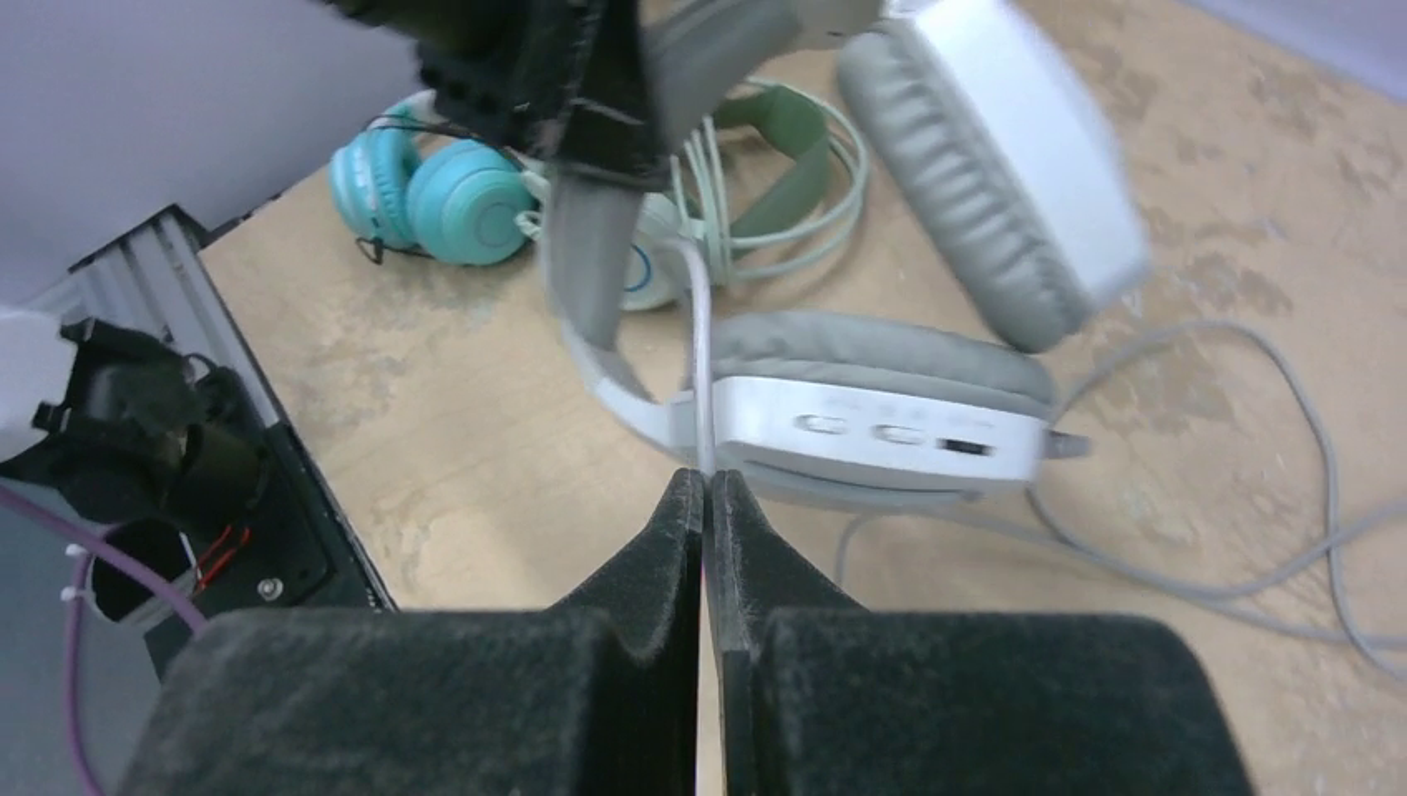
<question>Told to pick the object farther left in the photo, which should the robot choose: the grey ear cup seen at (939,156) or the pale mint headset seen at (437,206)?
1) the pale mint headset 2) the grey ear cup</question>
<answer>1</answer>
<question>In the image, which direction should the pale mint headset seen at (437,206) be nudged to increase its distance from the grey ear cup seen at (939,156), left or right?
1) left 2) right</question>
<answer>1</answer>
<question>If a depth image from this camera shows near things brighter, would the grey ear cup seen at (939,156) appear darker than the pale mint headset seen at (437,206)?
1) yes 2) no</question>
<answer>2</answer>
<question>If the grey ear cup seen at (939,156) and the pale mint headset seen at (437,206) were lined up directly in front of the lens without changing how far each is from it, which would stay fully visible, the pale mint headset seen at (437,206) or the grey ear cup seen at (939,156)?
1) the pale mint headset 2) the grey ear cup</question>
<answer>2</answer>
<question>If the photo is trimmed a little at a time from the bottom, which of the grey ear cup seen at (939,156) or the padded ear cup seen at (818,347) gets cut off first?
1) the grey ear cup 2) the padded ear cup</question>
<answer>2</answer>
